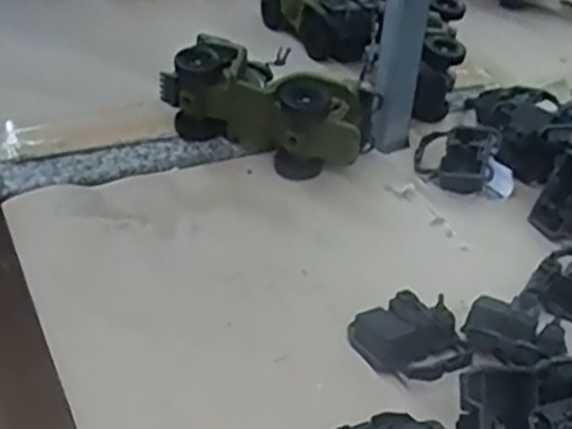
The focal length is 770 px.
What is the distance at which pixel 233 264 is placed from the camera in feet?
1.957

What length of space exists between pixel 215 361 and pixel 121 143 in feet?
0.984

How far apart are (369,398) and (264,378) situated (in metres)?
0.069

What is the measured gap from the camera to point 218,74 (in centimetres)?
74.8

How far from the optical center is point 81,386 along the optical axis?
1.603 ft

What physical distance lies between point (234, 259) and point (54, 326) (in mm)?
141

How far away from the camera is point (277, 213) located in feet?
2.172

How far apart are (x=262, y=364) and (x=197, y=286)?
91 millimetres

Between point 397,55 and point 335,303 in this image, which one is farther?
point 397,55

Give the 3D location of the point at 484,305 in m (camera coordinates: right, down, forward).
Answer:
(0.137, 0.063, 0.534)

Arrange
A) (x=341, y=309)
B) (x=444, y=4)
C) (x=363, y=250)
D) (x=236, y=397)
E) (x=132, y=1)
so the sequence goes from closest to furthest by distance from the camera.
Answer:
1. (x=236, y=397)
2. (x=341, y=309)
3. (x=363, y=250)
4. (x=444, y=4)
5. (x=132, y=1)

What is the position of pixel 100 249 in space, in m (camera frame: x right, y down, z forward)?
(-0.148, 0.028, 0.619)

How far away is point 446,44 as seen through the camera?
2.621 ft

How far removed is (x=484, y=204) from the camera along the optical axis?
2.312 feet

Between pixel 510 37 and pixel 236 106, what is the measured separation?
470mm

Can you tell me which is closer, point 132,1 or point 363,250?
point 363,250

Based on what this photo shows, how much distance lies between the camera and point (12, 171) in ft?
2.296

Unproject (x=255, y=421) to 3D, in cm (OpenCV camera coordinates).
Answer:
(-1.8, 12.7, 47.2)

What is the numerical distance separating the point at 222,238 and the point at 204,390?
16.9 centimetres

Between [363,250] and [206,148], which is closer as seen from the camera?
[363,250]

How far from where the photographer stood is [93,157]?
2.360ft

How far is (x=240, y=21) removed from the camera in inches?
44.53

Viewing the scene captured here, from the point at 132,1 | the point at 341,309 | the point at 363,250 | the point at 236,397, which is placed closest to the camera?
the point at 236,397
